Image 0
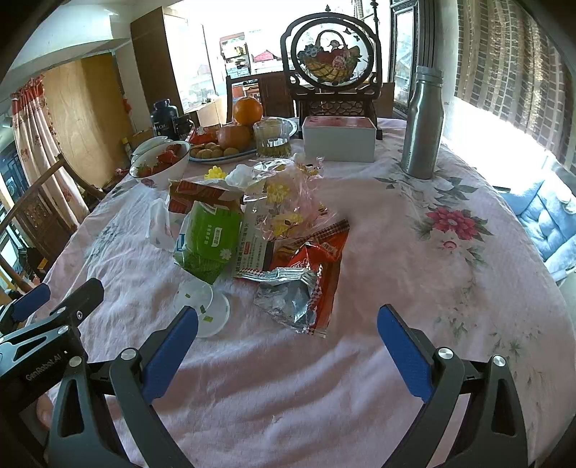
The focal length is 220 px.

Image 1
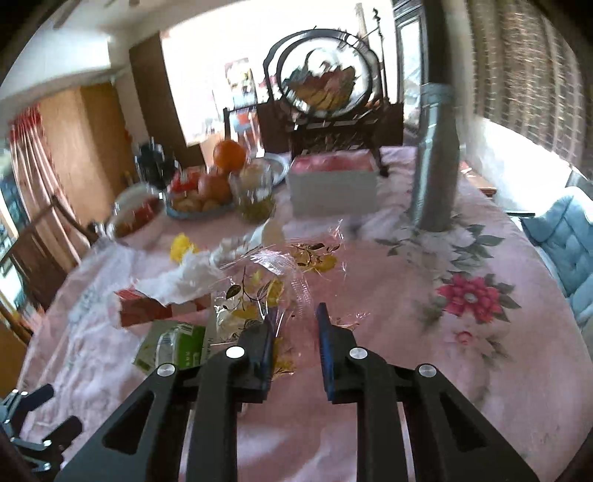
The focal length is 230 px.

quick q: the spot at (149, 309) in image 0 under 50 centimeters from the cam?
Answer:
yes
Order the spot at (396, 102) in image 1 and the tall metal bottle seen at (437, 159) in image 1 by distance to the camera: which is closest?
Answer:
tall metal bottle seen at (437, 159) in image 1
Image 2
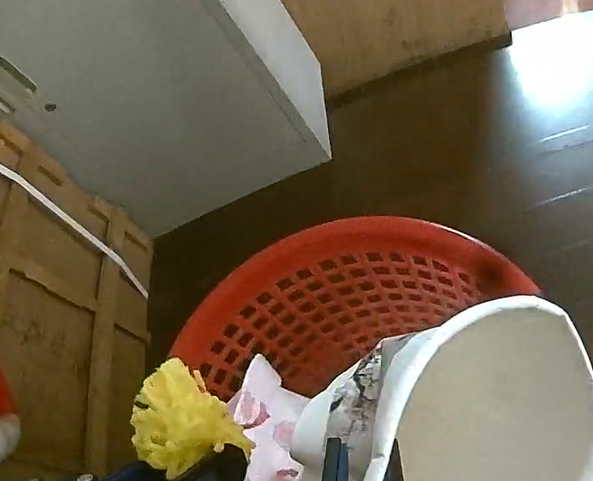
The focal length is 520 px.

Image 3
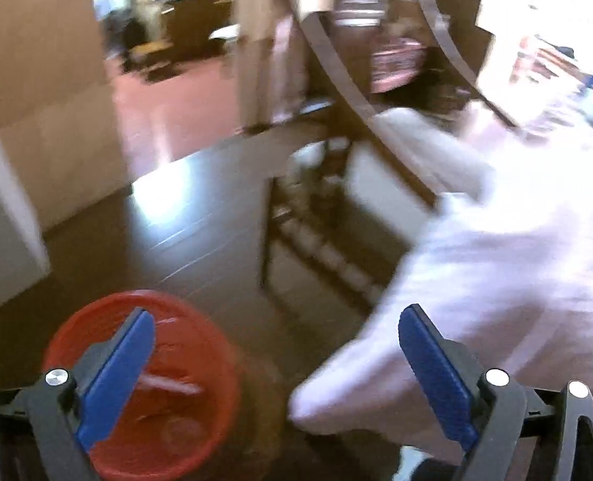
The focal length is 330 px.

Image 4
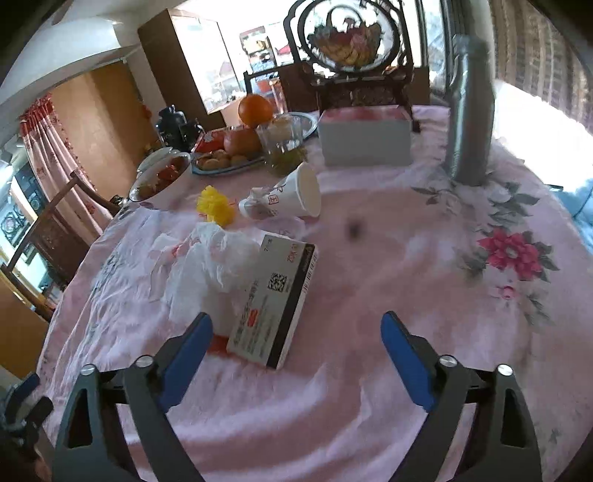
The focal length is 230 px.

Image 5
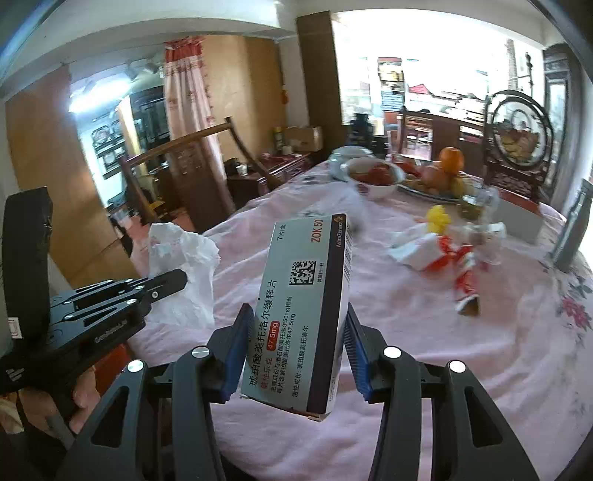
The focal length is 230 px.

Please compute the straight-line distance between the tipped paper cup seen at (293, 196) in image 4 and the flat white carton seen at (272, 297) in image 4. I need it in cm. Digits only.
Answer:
10.1
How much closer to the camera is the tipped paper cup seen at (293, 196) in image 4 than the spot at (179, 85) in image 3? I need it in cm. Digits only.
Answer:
205.3
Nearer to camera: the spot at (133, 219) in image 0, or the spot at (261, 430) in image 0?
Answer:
spot at (261, 430) in image 0
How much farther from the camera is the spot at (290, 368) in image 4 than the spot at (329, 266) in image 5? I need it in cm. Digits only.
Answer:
5.2
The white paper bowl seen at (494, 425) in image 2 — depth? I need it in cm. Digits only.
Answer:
13.8
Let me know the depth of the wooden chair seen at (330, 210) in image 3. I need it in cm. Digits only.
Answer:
60.3
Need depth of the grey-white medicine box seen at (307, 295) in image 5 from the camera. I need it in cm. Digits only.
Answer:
10.4
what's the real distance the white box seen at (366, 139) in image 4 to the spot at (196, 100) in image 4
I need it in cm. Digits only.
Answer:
226.2
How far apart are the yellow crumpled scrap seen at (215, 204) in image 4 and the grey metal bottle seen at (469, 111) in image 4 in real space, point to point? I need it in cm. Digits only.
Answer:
35.3
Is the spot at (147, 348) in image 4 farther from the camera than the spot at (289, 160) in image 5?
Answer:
no
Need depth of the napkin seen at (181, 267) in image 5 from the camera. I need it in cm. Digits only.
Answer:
17.6
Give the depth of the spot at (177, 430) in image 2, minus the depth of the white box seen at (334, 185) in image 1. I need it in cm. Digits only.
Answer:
-16.7
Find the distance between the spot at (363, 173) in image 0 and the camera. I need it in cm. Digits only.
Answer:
36.7
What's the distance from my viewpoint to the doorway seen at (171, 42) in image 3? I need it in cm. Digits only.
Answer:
246.4
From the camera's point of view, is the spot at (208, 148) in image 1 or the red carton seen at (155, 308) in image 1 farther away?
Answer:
spot at (208, 148) in image 1
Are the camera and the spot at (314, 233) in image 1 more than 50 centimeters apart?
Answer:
no
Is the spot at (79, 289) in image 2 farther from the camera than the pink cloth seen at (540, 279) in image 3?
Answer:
yes
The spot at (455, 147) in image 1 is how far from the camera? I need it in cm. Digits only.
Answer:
22.4
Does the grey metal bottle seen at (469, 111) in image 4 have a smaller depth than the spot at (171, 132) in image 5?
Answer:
yes
